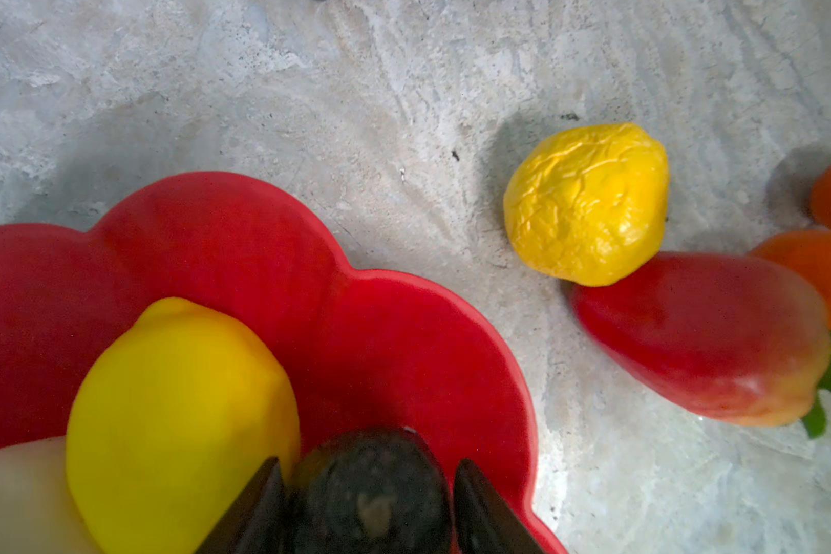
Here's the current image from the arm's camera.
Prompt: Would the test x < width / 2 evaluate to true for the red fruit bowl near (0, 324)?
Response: yes

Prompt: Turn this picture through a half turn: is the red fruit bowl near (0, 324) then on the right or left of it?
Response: right

